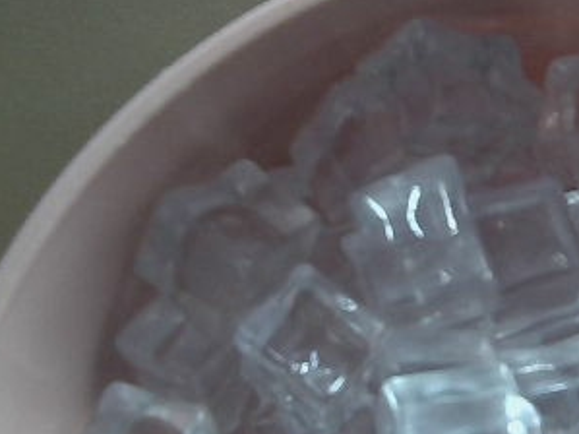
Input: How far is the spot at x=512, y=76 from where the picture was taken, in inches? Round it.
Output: 6 inches
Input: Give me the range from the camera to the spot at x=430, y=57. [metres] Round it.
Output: 0.15 metres
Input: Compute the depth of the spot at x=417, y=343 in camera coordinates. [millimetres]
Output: 161 millimetres
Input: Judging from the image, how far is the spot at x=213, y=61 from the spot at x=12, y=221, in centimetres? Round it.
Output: 12 centimetres
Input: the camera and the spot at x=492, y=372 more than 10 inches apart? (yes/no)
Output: No
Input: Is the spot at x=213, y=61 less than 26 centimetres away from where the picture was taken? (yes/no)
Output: Yes
